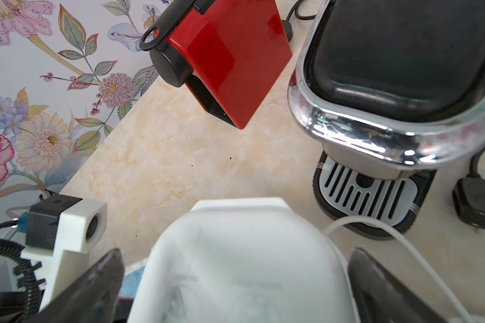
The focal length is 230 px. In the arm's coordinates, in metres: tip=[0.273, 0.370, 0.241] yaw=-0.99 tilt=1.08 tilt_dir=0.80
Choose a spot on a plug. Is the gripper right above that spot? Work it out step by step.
Plug: pixel (484, 204)
Going straight down, the gripper lands at: (310, 284)
Offset right in the picture ≈ 0.179 m
Offset up in the picture ≈ 0.062 m
Picture right, in the arm's axes = (cos(yaw), sin(yaw)) = (cos(-0.99), sin(-0.99)) = (0.549, -0.836)
Picture up, in the arm's axes = (-sin(yaw), cos(yaw)) = (0.836, 0.549)
Move = offset right * picture right + offset up * picture up = 0.179 * (0.549, -0.836) + 0.062 * (0.836, 0.549) = (0.150, -0.116) m
Target = tip + move = (0.273, 0.370) + (0.150, -0.116) = (0.423, 0.254) m
Length of the move = sqrt(0.150^2 + (-0.116)^2) = 0.190 m
Lined up (within 0.02 m)? 0.190 >= 0.02, so no
